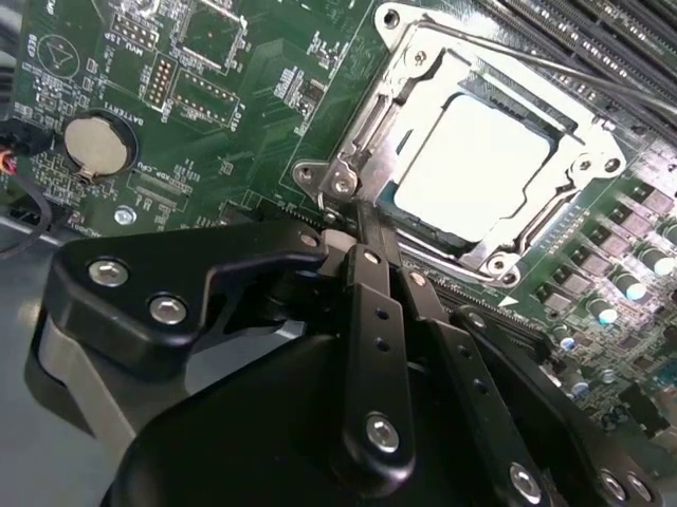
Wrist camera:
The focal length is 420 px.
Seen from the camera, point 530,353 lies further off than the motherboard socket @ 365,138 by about 5 cm.
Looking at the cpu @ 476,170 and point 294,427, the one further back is the cpu @ 476,170.
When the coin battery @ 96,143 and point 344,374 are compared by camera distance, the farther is the coin battery @ 96,143.
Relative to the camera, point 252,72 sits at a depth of 13 cm.
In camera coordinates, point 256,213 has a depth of 16 cm.
